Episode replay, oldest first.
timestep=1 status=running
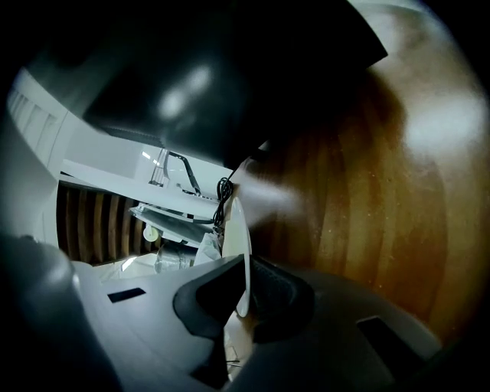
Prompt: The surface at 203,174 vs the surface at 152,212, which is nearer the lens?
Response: the surface at 152,212

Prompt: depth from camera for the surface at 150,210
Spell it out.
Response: one hundred ten centimetres

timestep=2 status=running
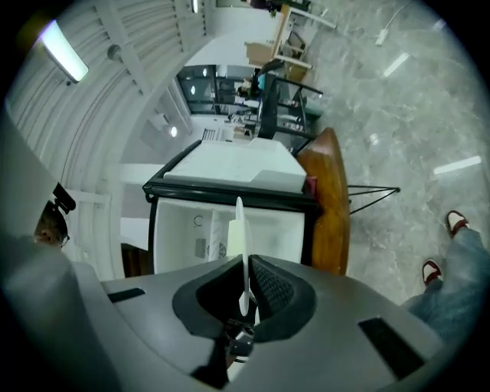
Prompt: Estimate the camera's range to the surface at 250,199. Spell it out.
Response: thirty-five centimetres

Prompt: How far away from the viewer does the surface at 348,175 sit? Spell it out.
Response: one hundred twenty-two centimetres

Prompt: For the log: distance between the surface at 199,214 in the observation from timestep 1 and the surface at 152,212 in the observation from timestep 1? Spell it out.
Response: fifty-six centimetres

